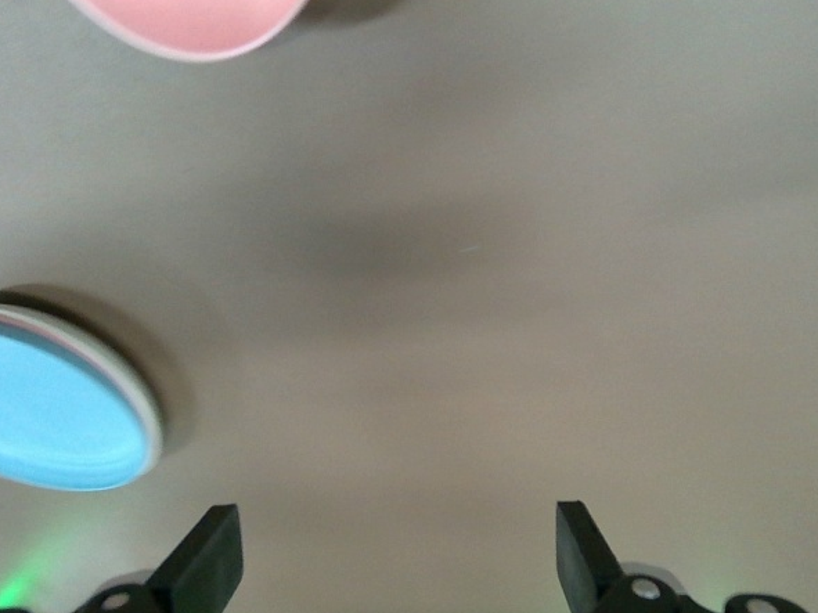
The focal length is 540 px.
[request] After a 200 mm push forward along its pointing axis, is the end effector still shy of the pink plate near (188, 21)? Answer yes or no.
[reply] No.
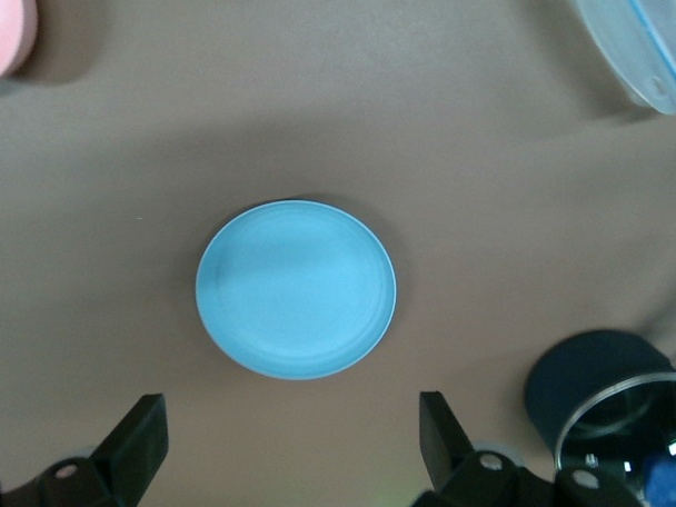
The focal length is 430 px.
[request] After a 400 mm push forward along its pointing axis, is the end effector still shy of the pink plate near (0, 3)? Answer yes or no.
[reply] No.
